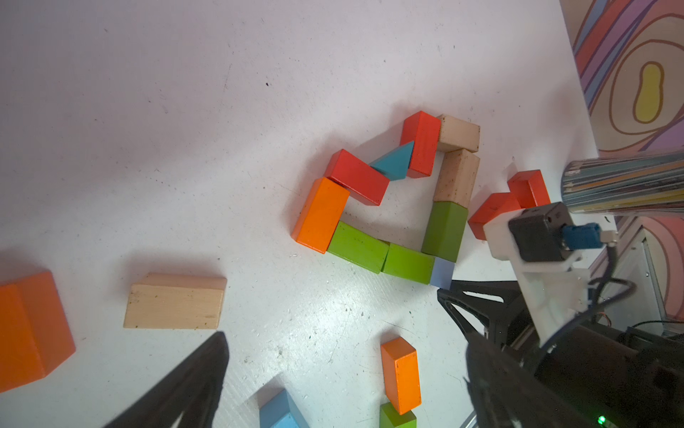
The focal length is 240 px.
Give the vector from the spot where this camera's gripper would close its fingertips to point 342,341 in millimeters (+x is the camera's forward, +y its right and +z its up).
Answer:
(158, -1, -80)

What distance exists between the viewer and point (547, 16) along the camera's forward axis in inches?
14.36

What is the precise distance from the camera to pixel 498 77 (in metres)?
0.330

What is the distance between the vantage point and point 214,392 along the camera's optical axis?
8.6cm

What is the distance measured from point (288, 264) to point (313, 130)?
12.5 centimetres

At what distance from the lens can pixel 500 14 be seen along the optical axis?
1.079 feet

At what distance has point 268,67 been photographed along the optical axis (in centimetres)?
22.1

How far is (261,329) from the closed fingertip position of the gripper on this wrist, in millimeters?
158

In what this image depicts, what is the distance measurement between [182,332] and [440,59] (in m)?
0.381

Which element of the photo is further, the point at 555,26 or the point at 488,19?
the point at 555,26

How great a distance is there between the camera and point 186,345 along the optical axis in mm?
202

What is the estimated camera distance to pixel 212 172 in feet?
0.676

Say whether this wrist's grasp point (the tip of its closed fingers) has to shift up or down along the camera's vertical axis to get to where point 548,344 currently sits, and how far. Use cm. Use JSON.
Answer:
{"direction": "down", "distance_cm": 4.0}

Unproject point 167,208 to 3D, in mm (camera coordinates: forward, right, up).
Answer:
(195, -143, 1)

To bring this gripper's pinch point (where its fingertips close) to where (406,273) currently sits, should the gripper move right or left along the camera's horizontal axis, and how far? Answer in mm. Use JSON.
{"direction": "right", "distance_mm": 66}

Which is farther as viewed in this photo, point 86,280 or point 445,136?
point 445,136

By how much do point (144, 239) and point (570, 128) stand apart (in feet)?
1.928

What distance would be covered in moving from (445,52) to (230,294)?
0.350 metres

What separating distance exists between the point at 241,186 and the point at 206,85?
0.084 meters

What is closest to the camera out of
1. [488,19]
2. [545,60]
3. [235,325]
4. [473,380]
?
[473,380]

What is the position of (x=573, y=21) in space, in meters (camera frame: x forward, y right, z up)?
(0.428, 0.413, 0.317)

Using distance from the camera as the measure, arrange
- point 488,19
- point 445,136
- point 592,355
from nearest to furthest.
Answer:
point 592,355, point 445,136, point 488,19

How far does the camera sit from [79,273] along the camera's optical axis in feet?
0.578

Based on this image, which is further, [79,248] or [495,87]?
[495,87]

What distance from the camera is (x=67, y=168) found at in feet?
0.566

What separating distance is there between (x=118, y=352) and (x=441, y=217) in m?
0.316

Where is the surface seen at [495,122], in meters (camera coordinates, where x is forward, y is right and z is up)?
(0.329, 0.209, 0.112)
